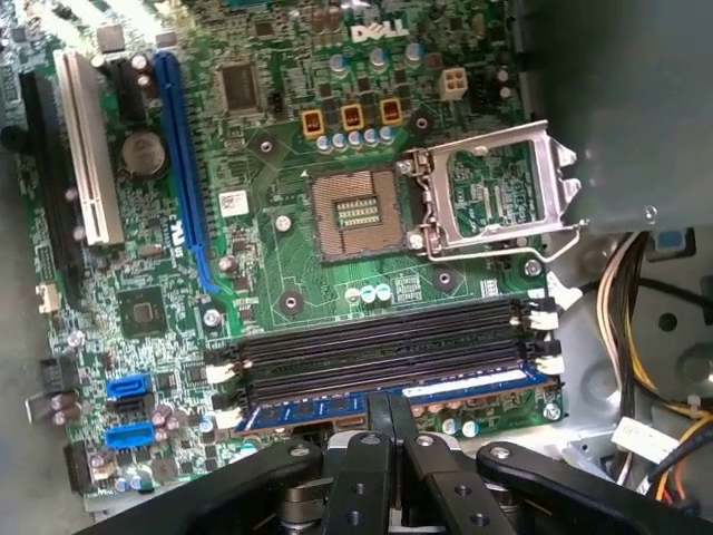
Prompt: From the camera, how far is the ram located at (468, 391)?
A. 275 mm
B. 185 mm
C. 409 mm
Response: B. 185 mm

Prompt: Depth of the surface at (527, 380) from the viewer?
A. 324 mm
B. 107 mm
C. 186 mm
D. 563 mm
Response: C. 186 mm

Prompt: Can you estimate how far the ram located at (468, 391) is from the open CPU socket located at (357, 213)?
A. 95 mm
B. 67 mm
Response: A. 95 mm

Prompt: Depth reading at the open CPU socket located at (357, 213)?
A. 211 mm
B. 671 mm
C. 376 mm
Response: A. 211 mm

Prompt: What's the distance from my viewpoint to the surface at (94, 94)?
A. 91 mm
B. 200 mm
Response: B. 200 mm

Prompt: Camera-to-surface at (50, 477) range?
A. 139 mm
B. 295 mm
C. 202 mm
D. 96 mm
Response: C. 202 mm

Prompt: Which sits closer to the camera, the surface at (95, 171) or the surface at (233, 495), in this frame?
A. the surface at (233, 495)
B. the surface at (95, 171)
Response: A. the surface at (233, 495)

